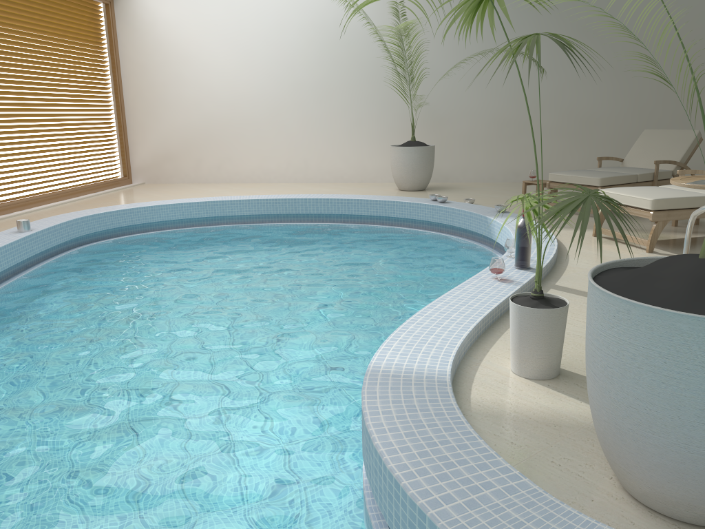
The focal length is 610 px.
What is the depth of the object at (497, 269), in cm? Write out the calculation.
Edge pixels: (497, 256), (497, 279)
Actual span ≈ 14.3 cm
Span in pixels = 279 - 256 = 23 px
Depth = focal length * actual span / span in pixels = 610 * 14.3 / 23 = 379.3 cm
